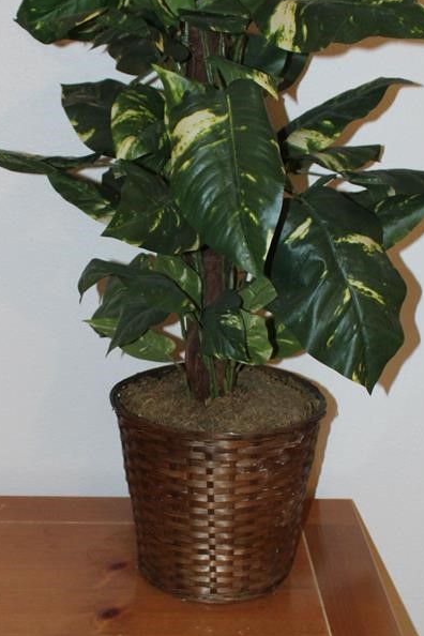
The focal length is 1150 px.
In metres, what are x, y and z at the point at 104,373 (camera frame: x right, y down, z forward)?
(-0.16, 0.08, 1.72)

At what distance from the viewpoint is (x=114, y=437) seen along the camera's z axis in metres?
1.75

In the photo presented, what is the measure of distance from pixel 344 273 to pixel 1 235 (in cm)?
63

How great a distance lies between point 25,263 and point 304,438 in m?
0.54

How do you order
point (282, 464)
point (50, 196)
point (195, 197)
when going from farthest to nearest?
point (50, 196) > point (282, 464) > point (195, 197)

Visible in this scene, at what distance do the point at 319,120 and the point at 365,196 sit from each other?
0.34 feet

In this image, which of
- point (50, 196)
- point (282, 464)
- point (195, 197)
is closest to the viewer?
point (195, 197)

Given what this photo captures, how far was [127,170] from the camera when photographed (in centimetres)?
127

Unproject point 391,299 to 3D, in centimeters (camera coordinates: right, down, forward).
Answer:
(19, -2, 122)

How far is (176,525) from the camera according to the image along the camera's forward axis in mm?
1373

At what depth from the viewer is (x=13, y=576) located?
1463 mm

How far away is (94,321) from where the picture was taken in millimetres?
1388

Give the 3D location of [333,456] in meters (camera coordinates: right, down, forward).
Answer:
(0.19, 0.21, 1.77)

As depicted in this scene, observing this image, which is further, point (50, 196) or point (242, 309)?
point (50, 196)

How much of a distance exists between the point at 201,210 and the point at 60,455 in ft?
2.39

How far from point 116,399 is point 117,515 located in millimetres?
284

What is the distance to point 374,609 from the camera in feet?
4.63

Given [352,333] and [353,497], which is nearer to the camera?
[352,333]

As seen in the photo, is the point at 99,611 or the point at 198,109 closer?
the point at 198,109

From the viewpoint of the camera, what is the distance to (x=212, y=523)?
1.35 m

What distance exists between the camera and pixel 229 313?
129 centimetres

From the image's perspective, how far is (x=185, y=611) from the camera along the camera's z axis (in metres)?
1.39

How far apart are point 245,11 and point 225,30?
0.10ft
